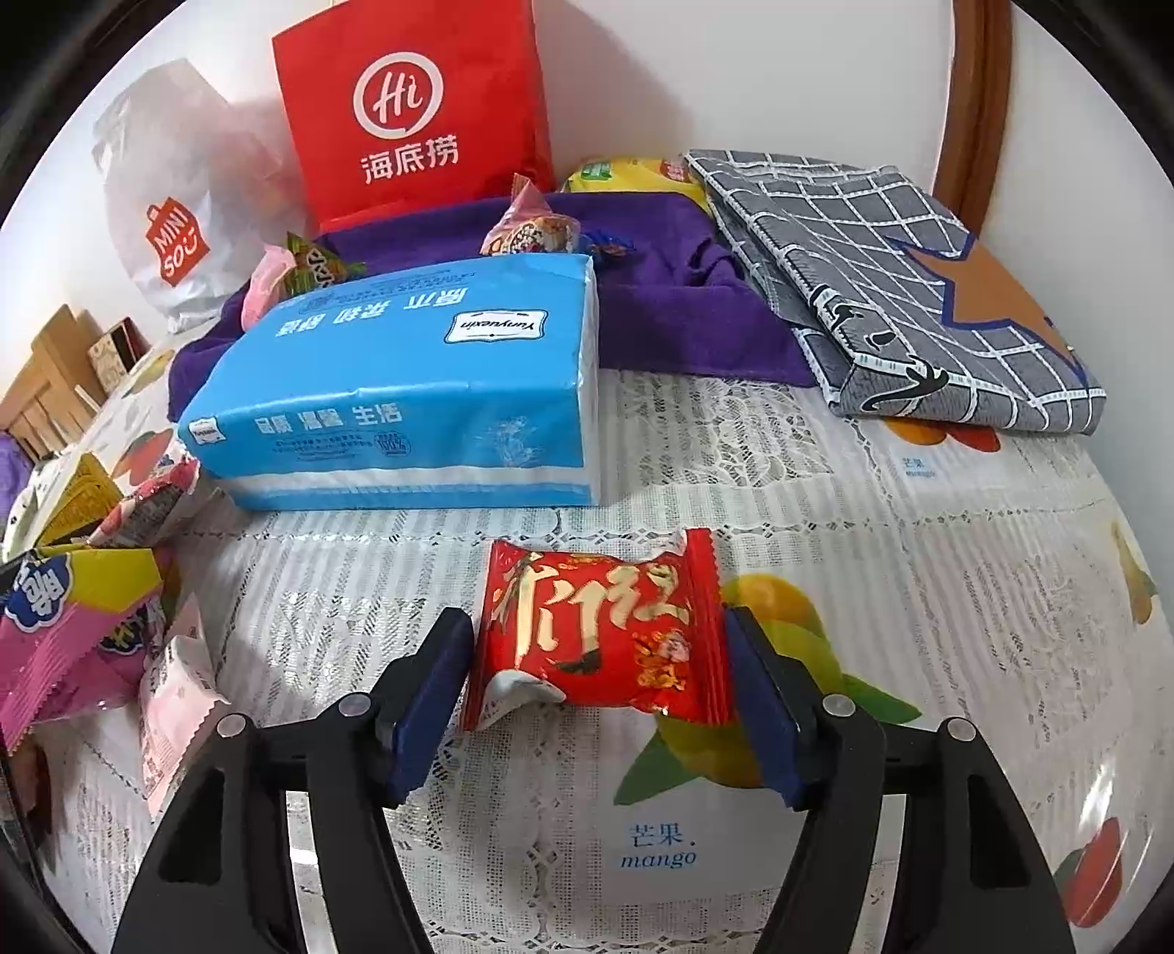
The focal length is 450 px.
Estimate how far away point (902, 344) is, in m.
0.149
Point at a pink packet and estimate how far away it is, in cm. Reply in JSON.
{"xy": [266, 289], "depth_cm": 20.2}
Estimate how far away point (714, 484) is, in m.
0.154
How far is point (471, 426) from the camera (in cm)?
11.5
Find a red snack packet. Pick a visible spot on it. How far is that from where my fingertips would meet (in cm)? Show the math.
Where the fingertips would meet: at (600, 624), depth ≈ 12.9 cm
Red snack packet: at (572, 627), depth ≈ 9.8 cm
Forward = object depth - fingertip depth = 9.8 - 12.9 = -3.1 cm
Right of the fingertips ≈ -0.6 cm
Down from the fingertips ≈ -0.8 cm
Distance = sqrt(forward^2 + right^2 + down^2) = sqrt((-3.1)^2 + (-0.6)^2 + (-0.8)^2) = 3.3 cm
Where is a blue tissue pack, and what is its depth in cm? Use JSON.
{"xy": [434, 385], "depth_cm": 10.7}
